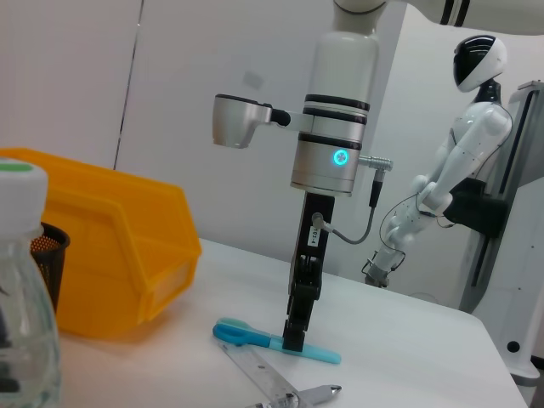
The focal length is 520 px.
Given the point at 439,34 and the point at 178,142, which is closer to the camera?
the point at 178,142

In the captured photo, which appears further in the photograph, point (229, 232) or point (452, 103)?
point (452, 103)

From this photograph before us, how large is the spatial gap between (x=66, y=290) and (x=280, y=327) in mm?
221

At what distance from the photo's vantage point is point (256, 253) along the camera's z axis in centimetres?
82.6

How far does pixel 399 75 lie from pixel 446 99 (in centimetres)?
23.1

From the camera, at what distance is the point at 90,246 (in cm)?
41.3

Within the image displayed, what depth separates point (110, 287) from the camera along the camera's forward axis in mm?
416

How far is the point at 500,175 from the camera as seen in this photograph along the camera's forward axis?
1886mm

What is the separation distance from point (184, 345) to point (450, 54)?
2.120 meters

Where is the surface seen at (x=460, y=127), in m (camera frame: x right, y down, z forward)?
(0.713, -0.292, 1.918)

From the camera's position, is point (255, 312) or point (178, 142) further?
point (178, 142)

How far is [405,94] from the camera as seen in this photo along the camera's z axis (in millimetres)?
2287

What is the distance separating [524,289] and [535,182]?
36.8 cm

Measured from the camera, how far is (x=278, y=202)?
0.812 m

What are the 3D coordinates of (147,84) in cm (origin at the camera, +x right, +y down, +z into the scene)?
(-18.4, -18.9, 80.7)

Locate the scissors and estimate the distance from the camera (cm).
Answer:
(241, 333), 48.9 cm

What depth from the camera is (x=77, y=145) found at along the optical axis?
0.795 meters

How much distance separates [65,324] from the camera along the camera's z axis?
1.421 feet
